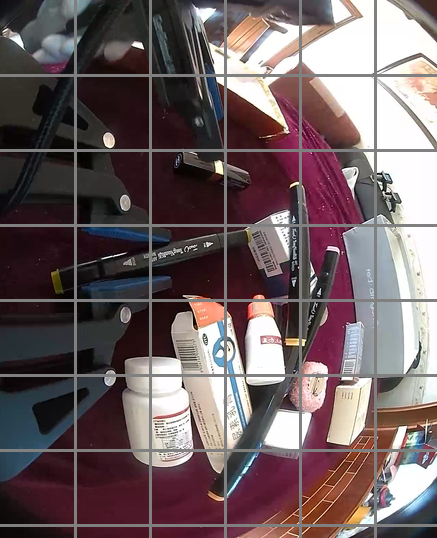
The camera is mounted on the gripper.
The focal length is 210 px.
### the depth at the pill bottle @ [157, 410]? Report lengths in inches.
Roughly 2.9in

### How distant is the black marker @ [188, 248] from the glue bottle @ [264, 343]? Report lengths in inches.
Roughly 3.2in

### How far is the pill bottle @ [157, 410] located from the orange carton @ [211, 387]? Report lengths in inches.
Roughly 1.7in

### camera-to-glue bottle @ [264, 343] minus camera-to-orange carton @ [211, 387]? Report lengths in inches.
Roughly 1.0in

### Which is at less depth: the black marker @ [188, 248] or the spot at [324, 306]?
The black marker @ [188, 248]

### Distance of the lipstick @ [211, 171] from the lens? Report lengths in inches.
Roughly 6.4in

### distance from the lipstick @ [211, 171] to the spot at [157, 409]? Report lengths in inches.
Roughly 6.7in

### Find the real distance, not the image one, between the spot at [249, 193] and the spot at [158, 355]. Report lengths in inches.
Roughly 6.9in

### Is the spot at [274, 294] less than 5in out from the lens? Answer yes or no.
No

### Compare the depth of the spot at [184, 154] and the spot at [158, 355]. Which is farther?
The spot at [184, 154]

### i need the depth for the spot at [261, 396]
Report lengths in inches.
Roughly 4.7in

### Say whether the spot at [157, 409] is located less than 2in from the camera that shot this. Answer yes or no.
No

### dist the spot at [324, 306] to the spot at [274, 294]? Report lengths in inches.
Roughly 1.9in

